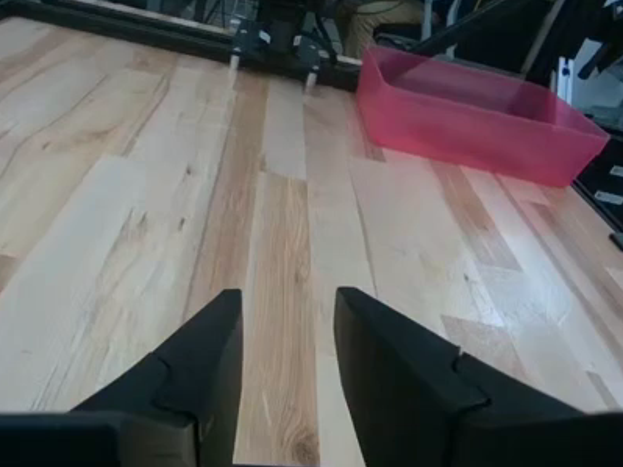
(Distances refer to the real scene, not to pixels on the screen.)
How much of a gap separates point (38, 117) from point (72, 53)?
0.658 feet

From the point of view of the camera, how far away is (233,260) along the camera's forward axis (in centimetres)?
34.6

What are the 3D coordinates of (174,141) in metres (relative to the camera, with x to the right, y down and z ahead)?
(-0.132, -0.088, 0.471)

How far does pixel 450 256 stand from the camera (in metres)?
0.427

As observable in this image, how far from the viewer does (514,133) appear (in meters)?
0.590

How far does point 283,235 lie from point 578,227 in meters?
0.332

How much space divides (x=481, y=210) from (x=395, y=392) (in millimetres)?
472

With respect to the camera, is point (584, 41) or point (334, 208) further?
point (584, 41)

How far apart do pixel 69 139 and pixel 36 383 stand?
263 millimetres

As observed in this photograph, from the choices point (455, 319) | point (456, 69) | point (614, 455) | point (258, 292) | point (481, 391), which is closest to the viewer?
point (614, 455)

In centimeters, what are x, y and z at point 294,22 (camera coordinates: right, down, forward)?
(-2.4, -28.5, 67.7)

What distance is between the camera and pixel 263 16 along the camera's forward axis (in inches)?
26.59

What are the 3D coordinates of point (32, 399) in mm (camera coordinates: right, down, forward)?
(-128, 76, 218)

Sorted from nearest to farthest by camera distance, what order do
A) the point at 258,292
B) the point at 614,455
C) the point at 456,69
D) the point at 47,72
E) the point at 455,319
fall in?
1. the point at 614,455
2. the point at 258,292
3. the point at 455,319
4. the point at 47,72
5. the point at 456,69

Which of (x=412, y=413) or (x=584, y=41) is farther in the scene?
(x=584, y=41)

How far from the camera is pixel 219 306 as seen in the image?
94 millimetres

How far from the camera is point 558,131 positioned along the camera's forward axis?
589 millimetres

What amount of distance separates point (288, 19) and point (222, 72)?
0.113 metres

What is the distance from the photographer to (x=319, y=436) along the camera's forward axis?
250mm

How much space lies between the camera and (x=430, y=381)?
0.223 feet

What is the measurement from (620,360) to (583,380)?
49 millimetres

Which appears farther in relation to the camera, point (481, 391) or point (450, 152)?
point (450, 152)

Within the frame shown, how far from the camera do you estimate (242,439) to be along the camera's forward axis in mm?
236
